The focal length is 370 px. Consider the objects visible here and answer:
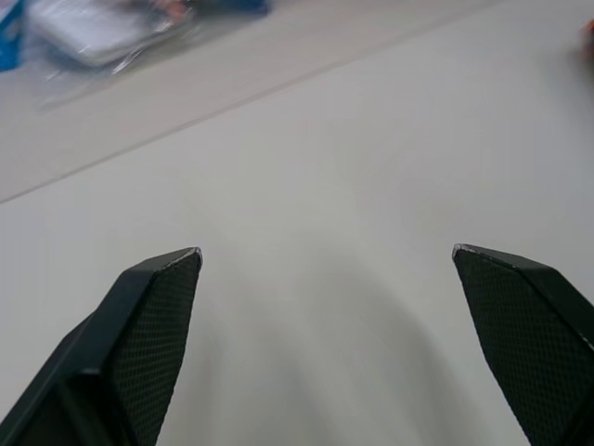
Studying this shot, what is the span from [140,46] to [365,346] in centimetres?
28.4

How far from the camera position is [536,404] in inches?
2.66

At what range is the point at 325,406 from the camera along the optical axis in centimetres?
11.2

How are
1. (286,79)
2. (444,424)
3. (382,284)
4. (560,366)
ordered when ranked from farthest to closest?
(286,79)
(382,284)
(444,424)
(560,366)

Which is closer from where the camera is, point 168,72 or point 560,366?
point 560,366

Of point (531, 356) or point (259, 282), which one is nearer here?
point (531, 356)

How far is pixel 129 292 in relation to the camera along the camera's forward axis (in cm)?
6.6

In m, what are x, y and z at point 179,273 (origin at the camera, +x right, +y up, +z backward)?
(-0.027, -0.012, -0.085)

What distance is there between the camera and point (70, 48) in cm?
29.5

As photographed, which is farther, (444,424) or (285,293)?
(285,293)

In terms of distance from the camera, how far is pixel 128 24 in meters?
0.275

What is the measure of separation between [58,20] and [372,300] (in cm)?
31.5

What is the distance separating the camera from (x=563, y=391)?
0.200 ft

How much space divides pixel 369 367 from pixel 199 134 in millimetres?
161

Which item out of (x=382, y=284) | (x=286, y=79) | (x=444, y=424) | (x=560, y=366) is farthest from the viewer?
(x=286, y=79)

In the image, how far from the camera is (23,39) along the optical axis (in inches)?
12.25

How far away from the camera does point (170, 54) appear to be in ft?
0.957

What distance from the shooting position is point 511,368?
2.95 inches

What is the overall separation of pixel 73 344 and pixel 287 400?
0.074 metres

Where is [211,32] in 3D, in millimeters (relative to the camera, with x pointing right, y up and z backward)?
(-72, 158, -305)

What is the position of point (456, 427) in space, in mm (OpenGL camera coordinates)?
(45, -58, -102)

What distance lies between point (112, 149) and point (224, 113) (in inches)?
2.77
